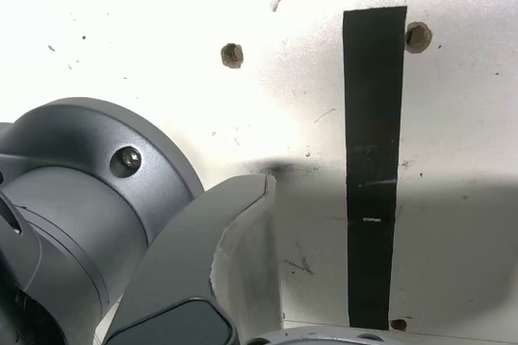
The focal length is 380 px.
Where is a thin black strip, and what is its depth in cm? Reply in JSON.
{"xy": [373, 32], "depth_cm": 12.4}
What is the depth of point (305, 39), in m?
0.130
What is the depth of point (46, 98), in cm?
16.6
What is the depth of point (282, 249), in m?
0.181
